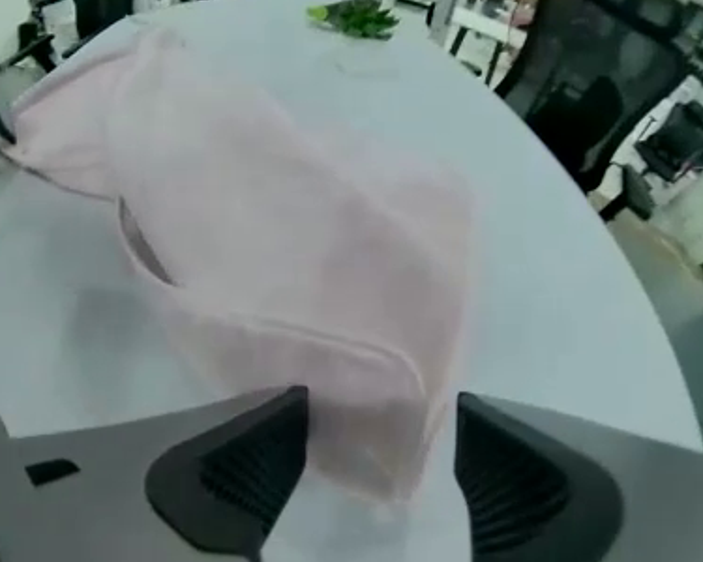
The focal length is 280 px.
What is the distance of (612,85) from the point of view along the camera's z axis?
502 mm

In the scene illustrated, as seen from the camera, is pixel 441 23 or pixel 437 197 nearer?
pixel 437 197

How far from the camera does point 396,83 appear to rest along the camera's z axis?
30.8cm

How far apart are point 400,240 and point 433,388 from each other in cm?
9.3

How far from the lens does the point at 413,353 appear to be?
150 mm

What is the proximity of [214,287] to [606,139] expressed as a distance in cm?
103.4

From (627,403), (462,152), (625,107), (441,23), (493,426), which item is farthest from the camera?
(441,23)

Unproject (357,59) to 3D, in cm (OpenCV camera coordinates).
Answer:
(0.2, -32.5, 34.4)

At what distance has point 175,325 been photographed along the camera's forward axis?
148 millimetres

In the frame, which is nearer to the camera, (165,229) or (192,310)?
(192,310)

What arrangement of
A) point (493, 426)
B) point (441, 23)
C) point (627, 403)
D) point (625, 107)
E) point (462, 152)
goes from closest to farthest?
point (493, 426)
point (627, 403)
point (462, 152)
point (625, 107)
point (441, 23)

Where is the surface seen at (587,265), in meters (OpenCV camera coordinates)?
(0.191, -0.010, 0.184)

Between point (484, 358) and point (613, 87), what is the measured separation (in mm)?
973

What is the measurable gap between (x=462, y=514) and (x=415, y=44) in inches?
24.93

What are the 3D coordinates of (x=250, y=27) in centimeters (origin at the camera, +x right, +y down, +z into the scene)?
(-21.2, -48.9, 41.9)

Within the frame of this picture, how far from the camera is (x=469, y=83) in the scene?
0.34 meters

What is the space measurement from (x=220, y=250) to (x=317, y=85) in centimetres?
24.7

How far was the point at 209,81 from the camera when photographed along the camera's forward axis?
267 millimetres

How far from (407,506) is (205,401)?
0.359ft

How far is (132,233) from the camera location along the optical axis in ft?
0.56

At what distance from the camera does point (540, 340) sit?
0.501 feet

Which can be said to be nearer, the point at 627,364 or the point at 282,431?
the point at 282,431

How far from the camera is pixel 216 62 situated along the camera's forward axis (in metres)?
0.32
